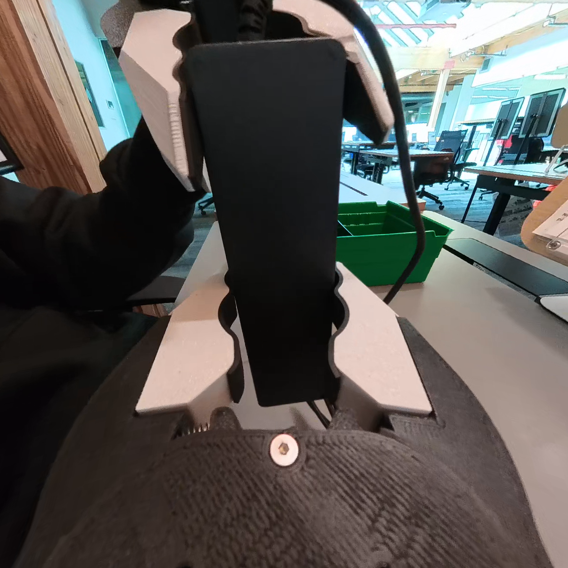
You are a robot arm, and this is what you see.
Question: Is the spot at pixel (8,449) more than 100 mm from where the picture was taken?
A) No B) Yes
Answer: B

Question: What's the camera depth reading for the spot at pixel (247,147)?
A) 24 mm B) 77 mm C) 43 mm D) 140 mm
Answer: B

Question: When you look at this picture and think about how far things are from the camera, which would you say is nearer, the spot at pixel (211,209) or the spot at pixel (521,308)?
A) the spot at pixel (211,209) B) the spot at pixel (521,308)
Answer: B

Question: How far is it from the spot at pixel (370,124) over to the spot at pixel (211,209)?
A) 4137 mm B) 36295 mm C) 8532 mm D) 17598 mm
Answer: A

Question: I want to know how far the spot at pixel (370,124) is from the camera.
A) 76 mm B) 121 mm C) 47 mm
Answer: A

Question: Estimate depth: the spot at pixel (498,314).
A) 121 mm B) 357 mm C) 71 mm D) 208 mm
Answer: B

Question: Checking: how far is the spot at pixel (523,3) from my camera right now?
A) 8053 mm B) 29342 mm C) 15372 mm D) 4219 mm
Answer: D

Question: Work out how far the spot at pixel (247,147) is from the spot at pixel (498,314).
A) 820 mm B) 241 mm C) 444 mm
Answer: C

